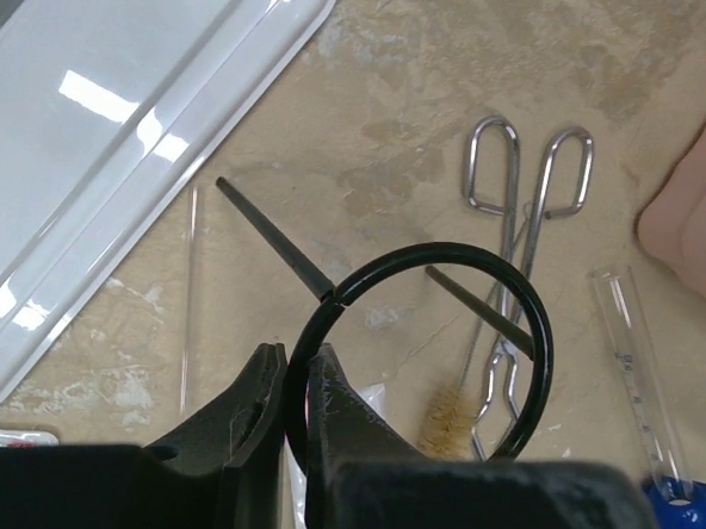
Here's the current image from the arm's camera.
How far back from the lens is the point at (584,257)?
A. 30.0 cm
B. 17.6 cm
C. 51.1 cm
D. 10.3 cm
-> A.
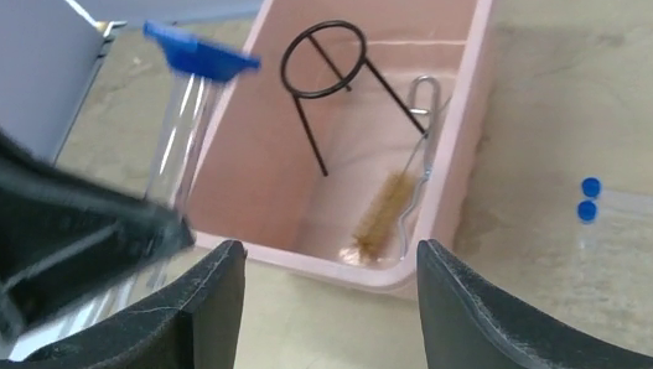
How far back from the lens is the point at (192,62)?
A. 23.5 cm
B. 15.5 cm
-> A.
